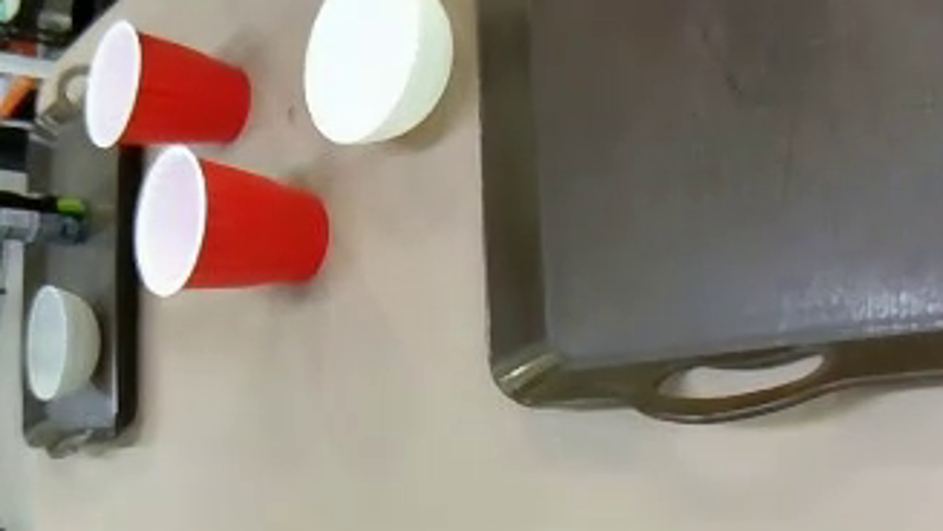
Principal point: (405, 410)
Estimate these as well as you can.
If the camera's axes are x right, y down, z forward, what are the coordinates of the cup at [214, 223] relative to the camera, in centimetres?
(-11.9, -11.7, 63.9)
